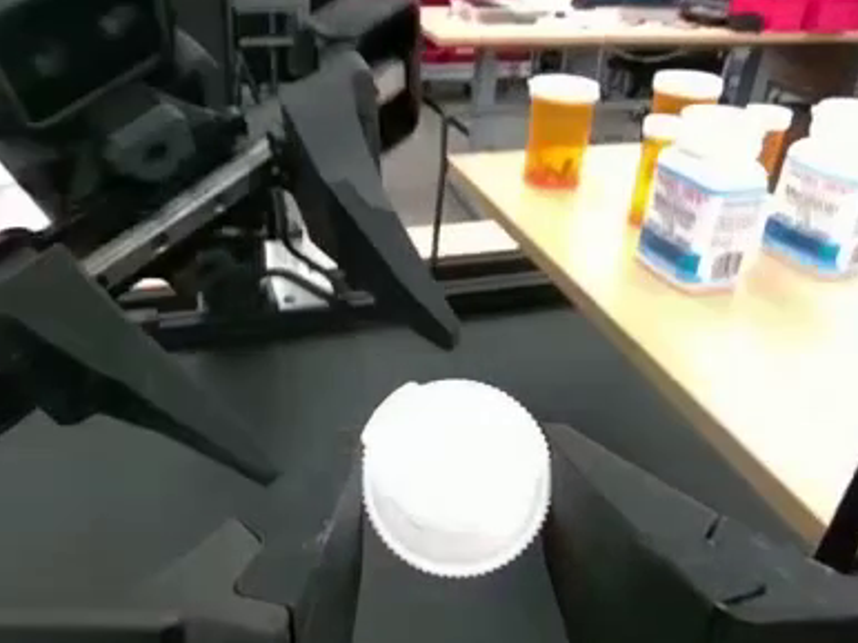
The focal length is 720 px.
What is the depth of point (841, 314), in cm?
35.1
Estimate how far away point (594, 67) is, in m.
3.236
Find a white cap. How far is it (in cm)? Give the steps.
Location: (454, 441)
Edge pixels: (456, 381), (456, 577)
Span in pixels = 577 - 381 = 196 px
Real span ≈ 2.6 cm
Distance = focal length * real span / span in pixels = 720 * 2.6 / 196 = 9.6 cm
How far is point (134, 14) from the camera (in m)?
0.174
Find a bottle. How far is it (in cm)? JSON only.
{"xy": [841, 179], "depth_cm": 36.3}
